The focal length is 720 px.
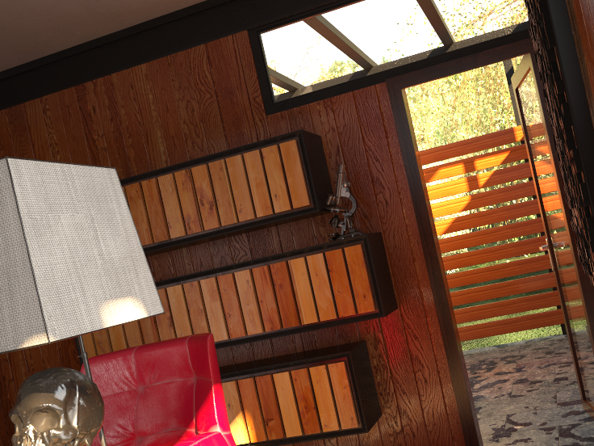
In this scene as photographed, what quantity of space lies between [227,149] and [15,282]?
9.23ft

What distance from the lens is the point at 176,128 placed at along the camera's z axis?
391 cm

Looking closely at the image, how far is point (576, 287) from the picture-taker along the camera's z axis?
3.44 meters

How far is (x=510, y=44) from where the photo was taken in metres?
3.32

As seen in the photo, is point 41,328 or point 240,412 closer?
point 41,328

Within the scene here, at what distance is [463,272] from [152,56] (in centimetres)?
377

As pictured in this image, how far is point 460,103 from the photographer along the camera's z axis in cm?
1159

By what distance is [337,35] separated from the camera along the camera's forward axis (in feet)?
11.9

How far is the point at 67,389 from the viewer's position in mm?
1194

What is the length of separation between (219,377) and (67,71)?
7.63 ft

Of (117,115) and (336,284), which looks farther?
(117,115)

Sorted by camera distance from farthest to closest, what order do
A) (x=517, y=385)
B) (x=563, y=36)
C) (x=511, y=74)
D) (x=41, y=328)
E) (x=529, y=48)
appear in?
(x=511, y=74) > (x=517, y=385) > (x=529, y=48) > (x=563, y=36) > (x=41, y=328)

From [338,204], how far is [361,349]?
2.35 feet

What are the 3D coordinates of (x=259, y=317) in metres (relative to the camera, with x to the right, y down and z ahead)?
(-0.18, 0.45, 3.42)

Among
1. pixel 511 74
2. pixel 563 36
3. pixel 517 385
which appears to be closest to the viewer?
pixel 563 36

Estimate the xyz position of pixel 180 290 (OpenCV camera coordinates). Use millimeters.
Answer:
(-574, 334, 3564)

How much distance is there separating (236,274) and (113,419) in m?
0.99

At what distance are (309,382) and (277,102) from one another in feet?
4.70

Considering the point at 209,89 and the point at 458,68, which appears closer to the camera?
the point at 458,68

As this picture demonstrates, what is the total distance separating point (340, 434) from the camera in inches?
131

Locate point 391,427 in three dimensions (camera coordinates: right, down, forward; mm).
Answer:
(473, 1026, 3541)

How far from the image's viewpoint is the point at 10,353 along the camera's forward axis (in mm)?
4301

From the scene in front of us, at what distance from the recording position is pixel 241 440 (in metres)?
3.47
